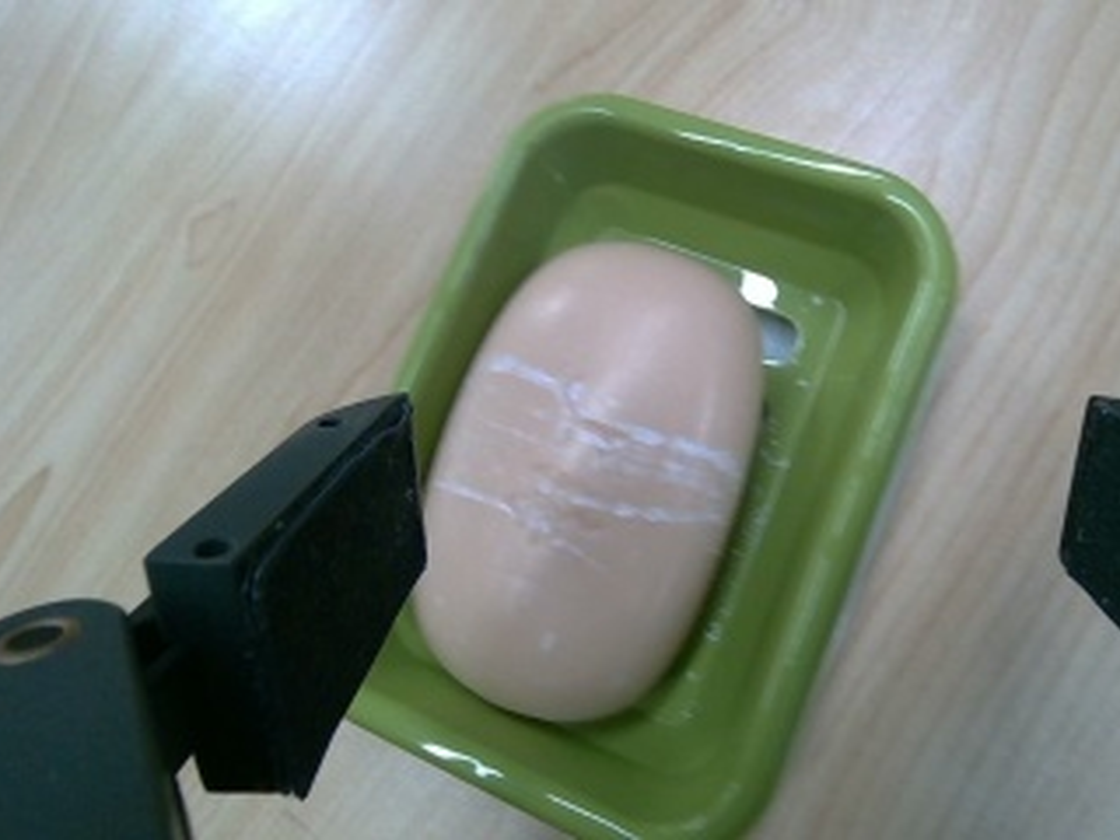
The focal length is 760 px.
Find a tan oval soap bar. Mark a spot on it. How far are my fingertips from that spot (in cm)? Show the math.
Where the fingertips would meet: at (730, 470), depth: about 11.4 cm
Tan oval soap bar: at (596, 446), depth: about 13.8 cm
Ahead = object depth - fingertip depth = 13.8 - 11.4 = 2.4 cm
Right of the fingertips: about -2.2 cm
Down from the fingertips: about -0.3 cm
Distance = sqrt(ahead^2 + right^2 + down^2) = sqrt(2.4^2 + (-2.2)^2 + (-0.3)^2) = 3.3 cm
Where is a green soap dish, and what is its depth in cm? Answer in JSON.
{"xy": [621, 169], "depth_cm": 16.3}
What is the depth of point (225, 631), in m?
0.064
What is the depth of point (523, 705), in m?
0.138
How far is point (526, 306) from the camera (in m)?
0.148
